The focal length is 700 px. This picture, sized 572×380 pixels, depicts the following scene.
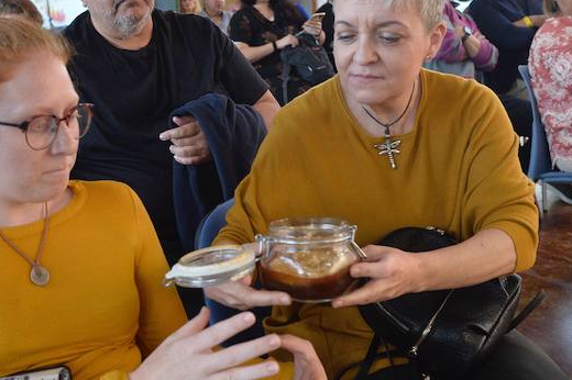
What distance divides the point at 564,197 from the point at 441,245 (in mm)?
3604

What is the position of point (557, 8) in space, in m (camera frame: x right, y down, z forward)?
(1.31, -0.88, 3.47)

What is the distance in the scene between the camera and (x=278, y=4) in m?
4.98

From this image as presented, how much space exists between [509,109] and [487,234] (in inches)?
127

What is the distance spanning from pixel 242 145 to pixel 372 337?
0.62 meters

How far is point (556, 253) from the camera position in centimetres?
378

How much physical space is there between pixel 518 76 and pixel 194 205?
11.3ft

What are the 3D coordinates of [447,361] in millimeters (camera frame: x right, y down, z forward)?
(286, 306, 1272)

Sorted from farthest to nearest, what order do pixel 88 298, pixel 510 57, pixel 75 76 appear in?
pixel 510 57 > pixel 75 76 > pixel 88 298

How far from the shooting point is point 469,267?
1.30 metres

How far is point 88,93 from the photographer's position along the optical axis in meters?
2.11

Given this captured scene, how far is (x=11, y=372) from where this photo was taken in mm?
1148

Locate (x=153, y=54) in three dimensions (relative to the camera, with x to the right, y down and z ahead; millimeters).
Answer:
(-417, -427, 2194)

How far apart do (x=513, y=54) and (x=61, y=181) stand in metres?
4.07

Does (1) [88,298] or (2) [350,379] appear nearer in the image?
(1) [88,298]

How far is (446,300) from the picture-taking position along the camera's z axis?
131cm

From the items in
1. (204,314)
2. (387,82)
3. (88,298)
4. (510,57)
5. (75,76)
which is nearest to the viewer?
(204,314)

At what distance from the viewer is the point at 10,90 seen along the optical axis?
3.62ft

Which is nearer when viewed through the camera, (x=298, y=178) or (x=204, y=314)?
(x=204, y=314)

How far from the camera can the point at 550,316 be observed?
121 inches

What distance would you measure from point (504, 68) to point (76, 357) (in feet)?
13.4

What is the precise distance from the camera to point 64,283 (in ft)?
3.87

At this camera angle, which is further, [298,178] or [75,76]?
[75,76]
